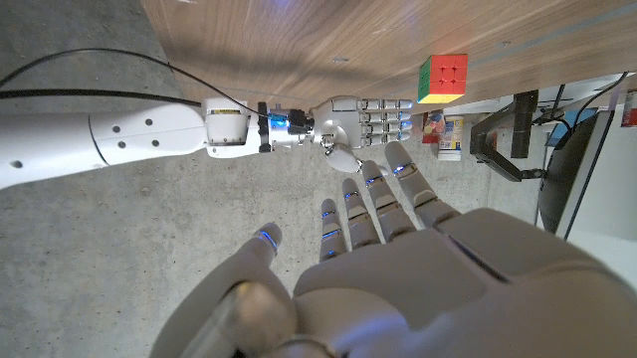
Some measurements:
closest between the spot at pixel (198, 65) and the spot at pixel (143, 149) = spot at pixel (143, 149)
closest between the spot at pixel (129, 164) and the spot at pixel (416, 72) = spot at pixel (416, 72)
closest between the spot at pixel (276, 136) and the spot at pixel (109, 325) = spot at pixel (276, 136)
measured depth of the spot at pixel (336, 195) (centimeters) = 92.6
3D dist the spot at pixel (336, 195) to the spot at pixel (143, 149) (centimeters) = 70.7
